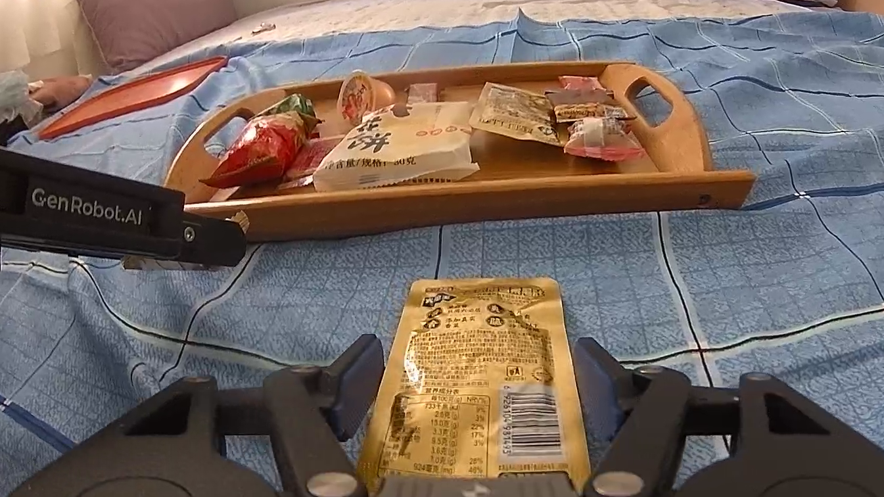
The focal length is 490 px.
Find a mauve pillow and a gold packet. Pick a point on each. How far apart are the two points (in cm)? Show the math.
Mauve pillow: pixel (141, 7), depth ≈ 115.6 cm
Gold packet: pixel (510, 111), depth ≈ 32.6 cm
Difference in the image plane ≈ 123.2 cm
Depth difference = 115.6 − 32.6 = 83.0 cm
Straight-line distance = √(difference in the image plane² + depth difference²) = √(123.2² + 83.0²) = 148.6 cm
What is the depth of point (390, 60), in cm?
59.1
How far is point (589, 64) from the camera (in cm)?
44.9
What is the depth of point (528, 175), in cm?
28.4
